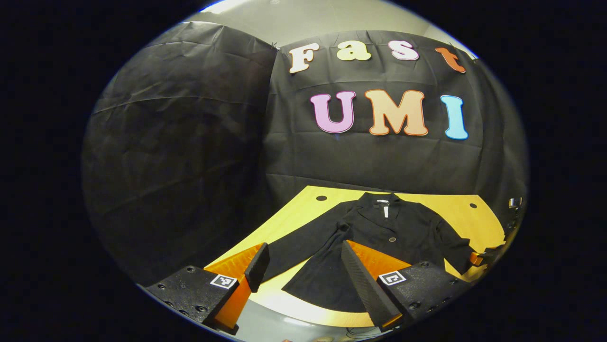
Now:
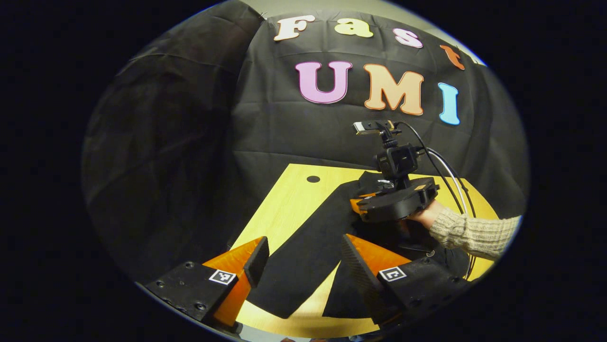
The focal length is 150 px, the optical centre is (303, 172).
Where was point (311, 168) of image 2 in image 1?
[322, 190]
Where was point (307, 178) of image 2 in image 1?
[317, 197]
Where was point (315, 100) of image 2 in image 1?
[329, 130]
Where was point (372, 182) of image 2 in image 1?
[369, 202]
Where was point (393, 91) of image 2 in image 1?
[395, 115]
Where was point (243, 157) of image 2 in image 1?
[273, 178]
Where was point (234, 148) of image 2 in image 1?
[266, 171]
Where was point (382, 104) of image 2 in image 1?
[386, 129]
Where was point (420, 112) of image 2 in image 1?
[424, 132]
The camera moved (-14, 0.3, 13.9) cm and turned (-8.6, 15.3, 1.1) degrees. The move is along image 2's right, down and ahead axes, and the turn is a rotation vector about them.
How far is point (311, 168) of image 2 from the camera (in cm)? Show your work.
Match in image 1: (322, 190)
Lens distortion: small
With the camera's turn undone = (322, 190) rotated by (8.6, -15.3, -1.1) degrees = (282, 167)
Shift in x = 282 - 311 = -29 px
Pixels from centre = 282 - 303 = -21 px
Depth = (focal length * move right - pixels from centre * move ahead) / shift = (150 * (-14) - (-21) * 13.9) / (-29) = (-2100 - (-291.9)) / (-29) = -1808.1 / (-29) = 62.3 cm
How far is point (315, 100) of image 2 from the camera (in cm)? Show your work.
Match in image 1: (329, 130)
Lens distortion: too large to triangulate
Depth by eye ≈ 70.8 cm
